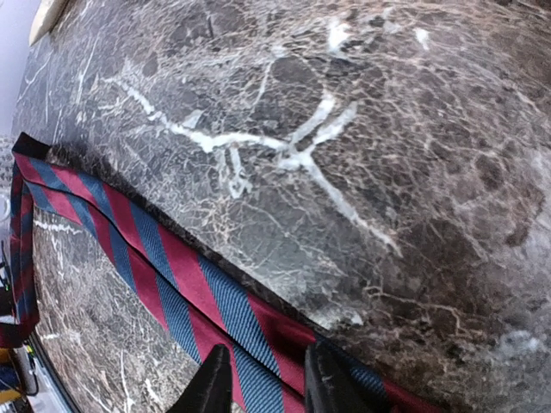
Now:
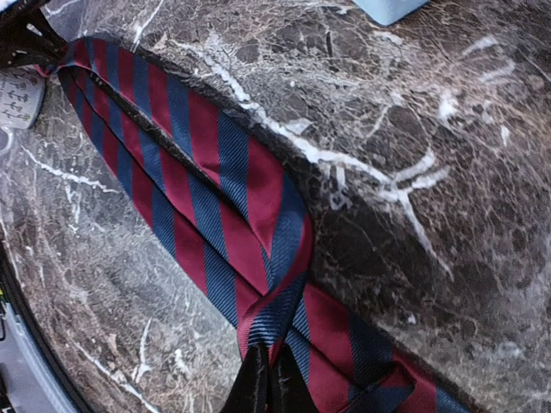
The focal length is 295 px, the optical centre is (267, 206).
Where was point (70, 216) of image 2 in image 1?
[57, 264]
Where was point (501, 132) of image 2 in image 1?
[416, 37]
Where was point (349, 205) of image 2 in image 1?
[249, 188]
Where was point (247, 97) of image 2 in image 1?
[152, 109]
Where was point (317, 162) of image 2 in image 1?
[212, 150]
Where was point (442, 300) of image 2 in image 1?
[392, 287]
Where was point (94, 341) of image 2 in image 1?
[93, 380]
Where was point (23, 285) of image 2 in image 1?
[42, 338]
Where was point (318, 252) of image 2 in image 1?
[231, 251]
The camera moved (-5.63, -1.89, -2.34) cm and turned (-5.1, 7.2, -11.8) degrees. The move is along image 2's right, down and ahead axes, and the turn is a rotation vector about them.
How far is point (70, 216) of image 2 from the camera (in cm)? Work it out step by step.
In image 1: (57, 264)
Lens distortion: too large to triangulate
Estimated depth ≈ 23.9 cm
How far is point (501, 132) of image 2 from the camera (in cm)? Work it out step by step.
In image 1: (416, 37)
Lens distortion: too large to triangulate
Estimated depth ≈ 10.2 cm
